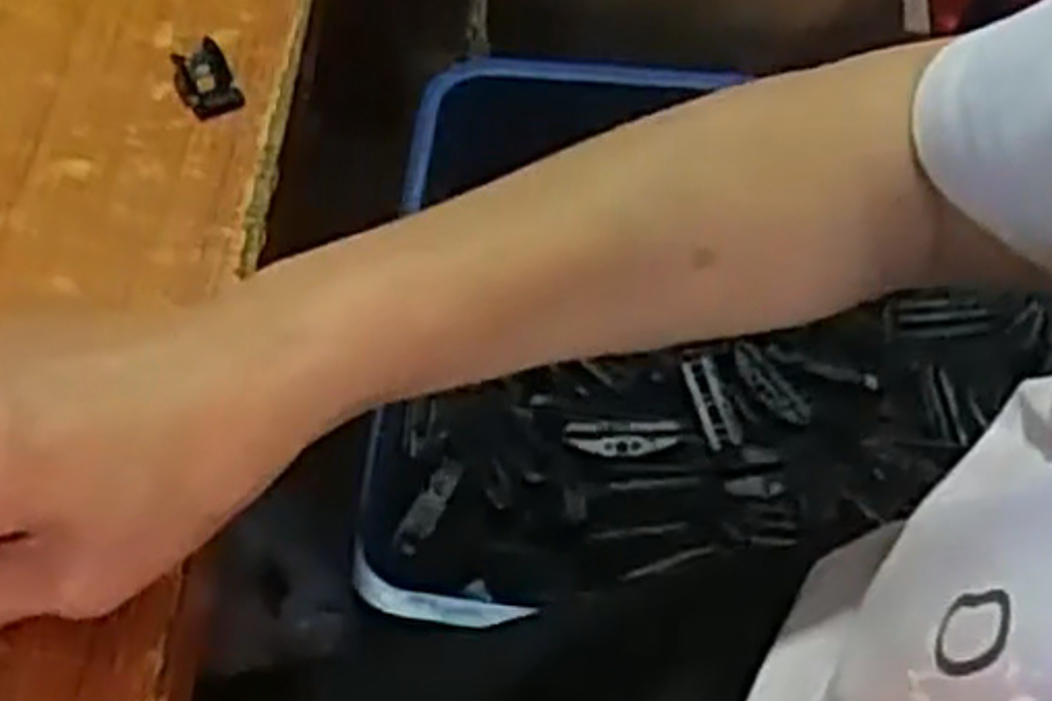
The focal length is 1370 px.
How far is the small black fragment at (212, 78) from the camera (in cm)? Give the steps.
Edge pixels: (199, 38), (235, 112)
Physical size: about 3.0 cm
Size in the image = sqrt((235 - 199)^2 + (112 - 38)^2) = 82 px
Depth = focal length * physical size / size in the image = 1370 * 3.0 / 82 = 50.1 cm
